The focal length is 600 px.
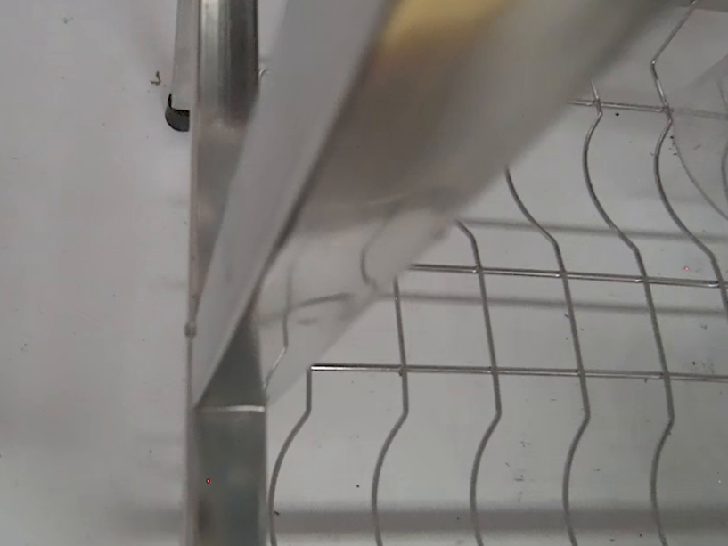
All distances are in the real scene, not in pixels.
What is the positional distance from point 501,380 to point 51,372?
18.8cm

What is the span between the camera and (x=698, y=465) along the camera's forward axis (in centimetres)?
29.7

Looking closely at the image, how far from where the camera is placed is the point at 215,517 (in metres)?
0.08

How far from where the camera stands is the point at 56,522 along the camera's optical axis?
0.19m

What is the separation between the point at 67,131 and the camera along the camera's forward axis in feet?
0.83

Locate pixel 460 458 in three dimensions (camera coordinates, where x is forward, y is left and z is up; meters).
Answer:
(0.257, -0.036, -0.072)

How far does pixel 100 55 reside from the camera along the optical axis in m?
0.28

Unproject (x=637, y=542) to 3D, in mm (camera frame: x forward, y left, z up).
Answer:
(273, -108, -105)

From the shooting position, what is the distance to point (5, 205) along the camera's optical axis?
0.759ft

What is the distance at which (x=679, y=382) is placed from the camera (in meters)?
0.31

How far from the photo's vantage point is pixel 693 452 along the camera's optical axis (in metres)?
0.30

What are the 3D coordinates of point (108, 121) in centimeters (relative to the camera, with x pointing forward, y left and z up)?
(26.4, 11.7, 6.5)

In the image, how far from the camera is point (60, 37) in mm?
271
